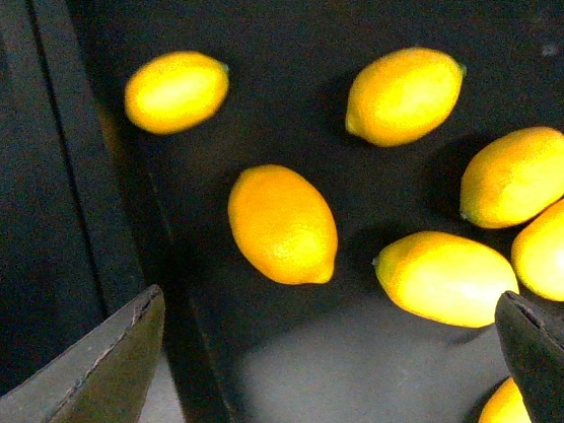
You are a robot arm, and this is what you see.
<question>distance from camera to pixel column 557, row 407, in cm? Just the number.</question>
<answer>7.8</answer>
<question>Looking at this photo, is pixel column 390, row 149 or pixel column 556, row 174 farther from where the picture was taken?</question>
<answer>pixel column 390, row 149</answer>
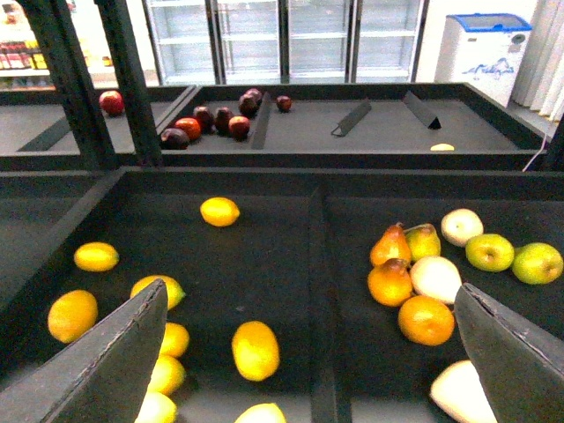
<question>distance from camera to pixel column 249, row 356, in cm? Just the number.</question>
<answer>47.6</answer>
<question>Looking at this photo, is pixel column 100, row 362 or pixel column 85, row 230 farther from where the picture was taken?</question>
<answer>pixel column 85, row 230</answer>
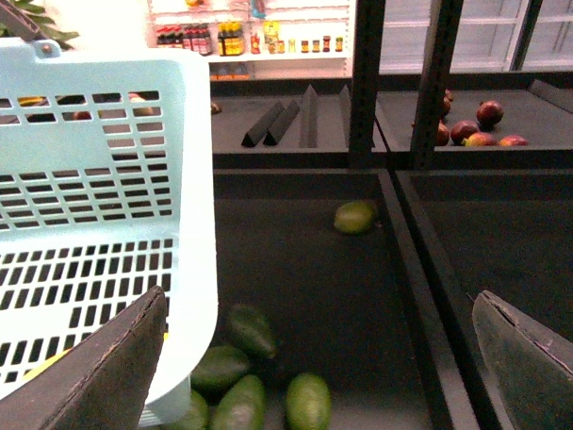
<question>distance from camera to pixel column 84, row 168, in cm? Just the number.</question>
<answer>36.2</answer>
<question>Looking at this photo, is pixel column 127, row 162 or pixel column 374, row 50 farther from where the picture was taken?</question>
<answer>pixel column 374, row 50</answer>
